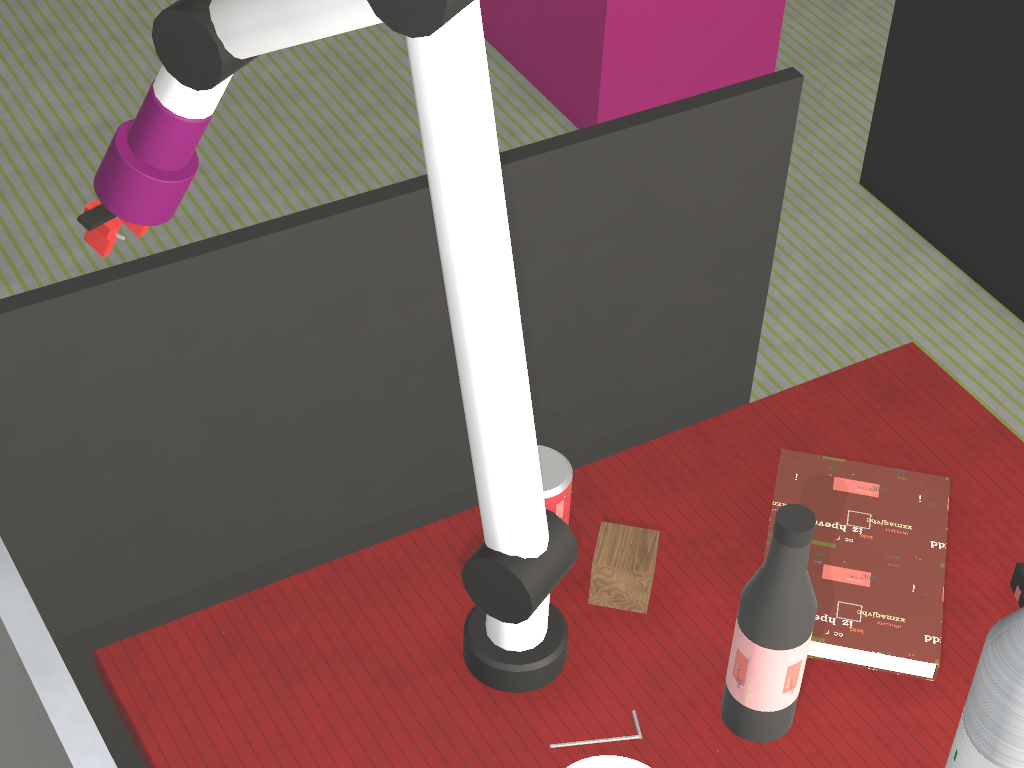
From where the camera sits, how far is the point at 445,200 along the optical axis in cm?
128.9

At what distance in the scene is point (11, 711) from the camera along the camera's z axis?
1156mm

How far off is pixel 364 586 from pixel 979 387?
1.739 m

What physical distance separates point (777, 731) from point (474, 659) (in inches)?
10.02

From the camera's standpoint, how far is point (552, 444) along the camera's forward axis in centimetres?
212.6

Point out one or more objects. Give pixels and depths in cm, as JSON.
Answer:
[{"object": "bottle", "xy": [772, 634], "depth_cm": 144.2}, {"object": "book", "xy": [871, 560], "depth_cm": 165.7}]

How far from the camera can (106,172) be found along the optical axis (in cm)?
149.3

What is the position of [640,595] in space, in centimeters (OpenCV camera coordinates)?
(11.1, 18.3, 161.5)

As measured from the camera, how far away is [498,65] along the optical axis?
12.481 ft

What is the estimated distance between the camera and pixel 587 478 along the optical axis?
1753 mm

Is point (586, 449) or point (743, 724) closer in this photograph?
point (743, 724)

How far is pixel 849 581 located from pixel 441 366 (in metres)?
0.521

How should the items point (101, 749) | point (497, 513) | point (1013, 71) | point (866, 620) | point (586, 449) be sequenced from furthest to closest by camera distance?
point (1013, 71) → point (586, 449) → point (866, 620) → point (497, 513) → point (101, 749)

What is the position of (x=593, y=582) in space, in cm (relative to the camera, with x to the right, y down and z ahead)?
(7.0, 17.1, 161.6)

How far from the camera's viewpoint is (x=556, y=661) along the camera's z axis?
1.550 metres

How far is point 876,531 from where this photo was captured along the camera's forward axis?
1684mm

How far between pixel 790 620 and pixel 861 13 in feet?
9.234

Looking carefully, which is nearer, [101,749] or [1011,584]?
[101,749]
